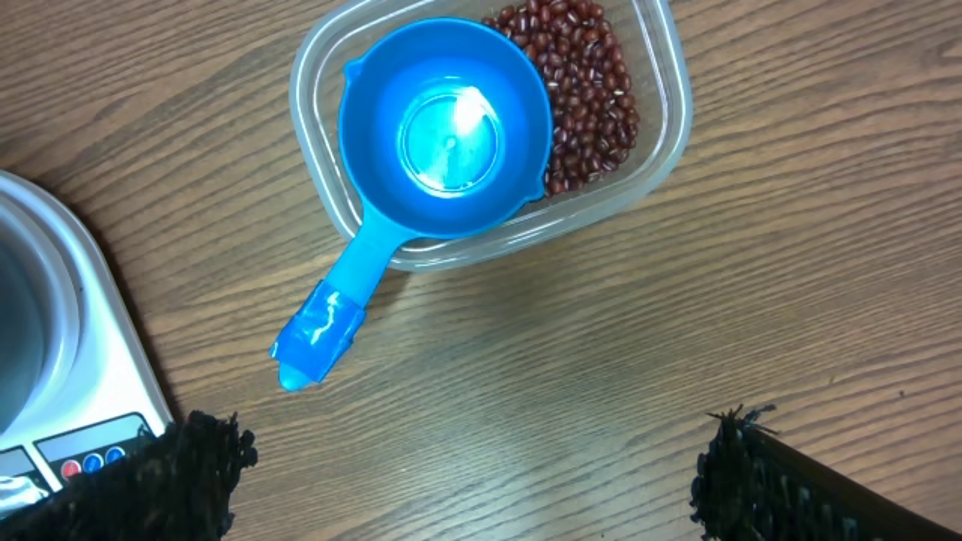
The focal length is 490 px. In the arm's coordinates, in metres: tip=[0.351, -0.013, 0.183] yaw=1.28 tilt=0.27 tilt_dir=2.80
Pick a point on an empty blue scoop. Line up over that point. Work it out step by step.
Empty blue scoop: at (444, 128)
Going straight down, the gripper lands at: (473, 278)
Gap right in the picture ≈ -0.014 m
Gap up in the picture ≈ 0.077 m
Picture right, in the arm's axes = (cos(yaw), sin(yaw)) = (cos(1.28), sin(1.28)) = (0.287, 0.958)
Picture up, in the arm's axes = (-sin(yaw), cos(yaw)) = (-0.958, 0.287)
Move = gap right × picture right + gap up × picture up = -0.014 × (0.287, 0.958) + 0.077 × (-0.958, 0.287) = (-0.078, 0.009) m
Goal = tip + move = (0.351, -0.013) + (-0.078, 0.009) = (0.273, -0.004) m
Distance to move = √((-0.078)² + 0.009²) = 0.079 m
Lined up before the move (within 0.02 m)? 0.079 ≥ 0.02, so no
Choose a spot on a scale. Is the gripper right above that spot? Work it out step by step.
Scale: at (90, 346)
Going straight down, the gripper lands at: (473, 278)
Gap right in the picture ≈ -0.212 m
Gap up in the picture ≈ -0.036 m
Picture right, in the arm's axes = (cos(yaw), sin(yaw)) = (cos(1.28), sin(1.28)) = (0.287, 0.958)
Picture up, in the arm's axes = (-sin(yaw), cos(yaw)) = (-0.958, 0.287)
Move = gap right × picture right + gap up × picture up = -0.212 × (0.287, 0.958) + (-0.036) × (-0.958, 0.287) = (-0.026, -0.213) m
Goal = tip + move = (0.351, -0.013) + (-0.026, -0.213) = (0.325, -0.226) m
Distance to move = √((-0.026)² + (-0.213)²) = 0.215 m
Lined up (within 0.02 m)? 0.215 ≥ 0.02, so no
